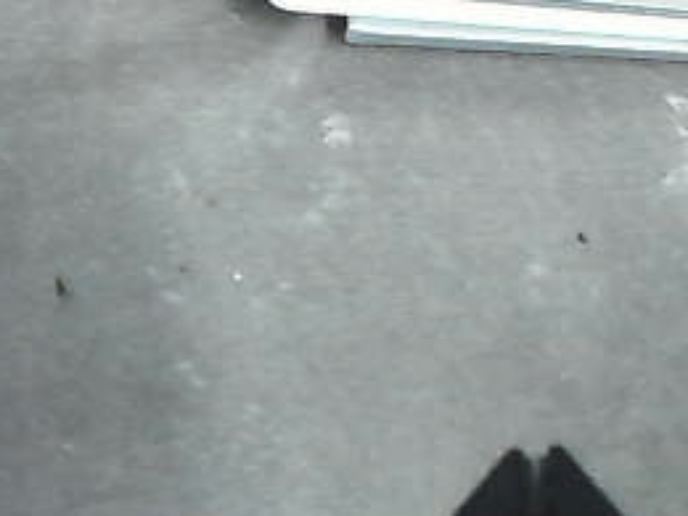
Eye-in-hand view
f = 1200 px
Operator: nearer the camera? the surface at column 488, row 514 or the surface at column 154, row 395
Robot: surface at column 488, row 514
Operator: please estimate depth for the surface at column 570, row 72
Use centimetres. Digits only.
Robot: 37.7
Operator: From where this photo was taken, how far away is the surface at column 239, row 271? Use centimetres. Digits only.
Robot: 31.2
